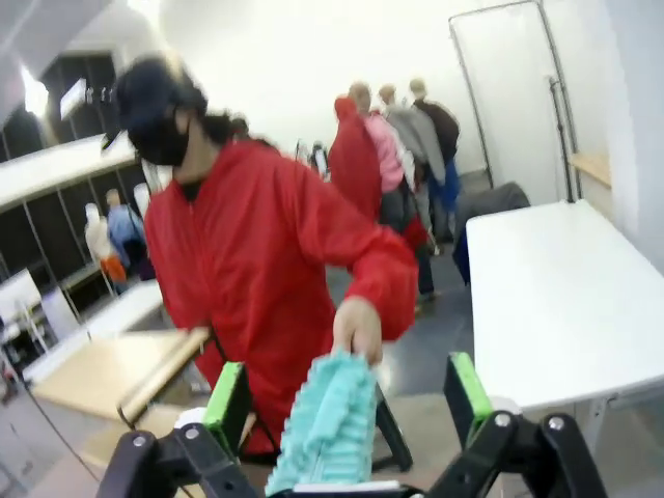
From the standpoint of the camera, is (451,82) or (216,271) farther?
(451,82)

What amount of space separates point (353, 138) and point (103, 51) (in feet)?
20.78

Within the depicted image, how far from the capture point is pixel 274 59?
189.45 inches

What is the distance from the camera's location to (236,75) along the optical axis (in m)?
5.01

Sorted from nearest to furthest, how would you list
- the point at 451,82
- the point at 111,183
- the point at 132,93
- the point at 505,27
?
the point at 132,93 < the point at 505,27 < the point at 451,82 < the point at 111,183

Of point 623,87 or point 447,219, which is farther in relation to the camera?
point 447,219

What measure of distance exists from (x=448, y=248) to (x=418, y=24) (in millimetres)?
3173

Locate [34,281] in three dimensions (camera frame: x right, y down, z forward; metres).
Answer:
(-5.402, 0.424, 5.226)

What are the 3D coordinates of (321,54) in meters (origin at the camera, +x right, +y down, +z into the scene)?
(-0.154, -2.843, 4.668)

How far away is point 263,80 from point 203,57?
1122 millimetres

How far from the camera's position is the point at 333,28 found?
448.6 centimetres

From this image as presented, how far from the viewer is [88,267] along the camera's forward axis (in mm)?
6042

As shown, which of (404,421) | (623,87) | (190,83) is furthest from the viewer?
(404,421)

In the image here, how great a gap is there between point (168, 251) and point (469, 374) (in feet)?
2.47

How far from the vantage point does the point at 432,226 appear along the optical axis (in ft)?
10.84

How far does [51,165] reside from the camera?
5.06 m

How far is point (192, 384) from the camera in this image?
8.789 ft

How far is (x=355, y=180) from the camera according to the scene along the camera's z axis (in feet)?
7.24

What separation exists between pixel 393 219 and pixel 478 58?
6.545ft

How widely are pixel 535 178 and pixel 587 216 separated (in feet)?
7.40

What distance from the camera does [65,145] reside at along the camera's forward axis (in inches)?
207.32

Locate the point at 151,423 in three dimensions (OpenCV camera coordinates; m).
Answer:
(-0.372, 0.341, 0.654)

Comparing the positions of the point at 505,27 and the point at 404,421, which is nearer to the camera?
the point at 404,421
